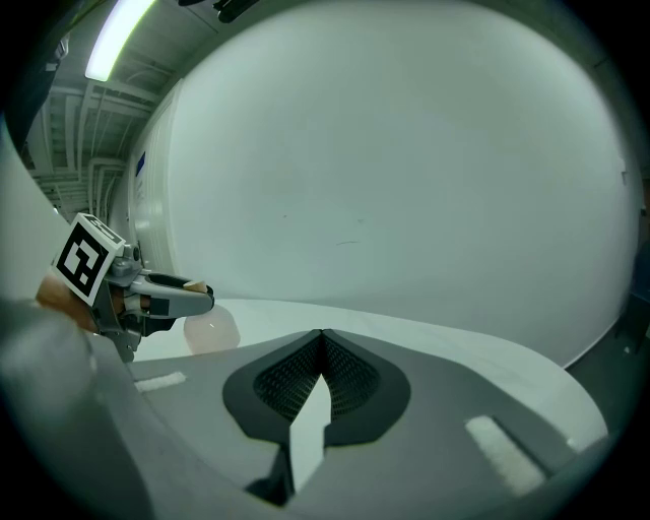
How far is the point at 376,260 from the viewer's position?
0.35m

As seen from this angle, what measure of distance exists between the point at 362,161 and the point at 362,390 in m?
0.39

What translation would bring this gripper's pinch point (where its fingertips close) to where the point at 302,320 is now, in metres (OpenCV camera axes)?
(-0.051, 0.097, 0.248)

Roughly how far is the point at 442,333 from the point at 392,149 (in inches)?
15.81

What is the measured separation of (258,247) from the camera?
0.43 m

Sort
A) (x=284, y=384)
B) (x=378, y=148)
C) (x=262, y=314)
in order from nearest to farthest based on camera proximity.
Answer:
(x=284, y=384) → (x=378, y=148) → (x=262, y=314)

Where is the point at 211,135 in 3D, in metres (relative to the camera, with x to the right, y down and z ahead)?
(-0.425, -0.458, 0.399)

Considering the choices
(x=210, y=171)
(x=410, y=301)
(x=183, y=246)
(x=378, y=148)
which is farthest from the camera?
(x=183, y=246)

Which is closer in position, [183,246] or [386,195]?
[386,195]

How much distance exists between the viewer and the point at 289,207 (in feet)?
1.25

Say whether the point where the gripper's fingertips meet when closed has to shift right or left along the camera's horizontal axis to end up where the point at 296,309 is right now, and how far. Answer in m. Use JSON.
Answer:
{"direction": "left", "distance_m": 0.075}

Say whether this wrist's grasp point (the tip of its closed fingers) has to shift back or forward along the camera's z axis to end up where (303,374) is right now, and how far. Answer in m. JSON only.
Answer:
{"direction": "back", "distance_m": 0.025}

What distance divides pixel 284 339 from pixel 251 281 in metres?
0.43

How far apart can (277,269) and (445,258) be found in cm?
43.6

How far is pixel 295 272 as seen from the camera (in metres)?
0.42

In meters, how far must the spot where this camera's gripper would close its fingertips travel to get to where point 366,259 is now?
0.28

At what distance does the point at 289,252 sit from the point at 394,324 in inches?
12.21

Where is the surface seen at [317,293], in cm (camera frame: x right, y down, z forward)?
(-2.4, 9.4, 41.0)

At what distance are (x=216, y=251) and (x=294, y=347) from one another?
22.01 inches

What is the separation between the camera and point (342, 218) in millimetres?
353

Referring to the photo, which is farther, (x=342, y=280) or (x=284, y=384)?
(x=342, y=280)

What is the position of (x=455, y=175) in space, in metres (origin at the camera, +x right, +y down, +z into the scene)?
(0.294, -0.190, 0.262)

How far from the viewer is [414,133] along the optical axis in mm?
266

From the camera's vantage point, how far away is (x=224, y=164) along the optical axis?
0.41 meters

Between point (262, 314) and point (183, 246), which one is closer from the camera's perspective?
point (262, 314)

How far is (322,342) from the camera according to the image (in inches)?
3.82

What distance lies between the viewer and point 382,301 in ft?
1.21
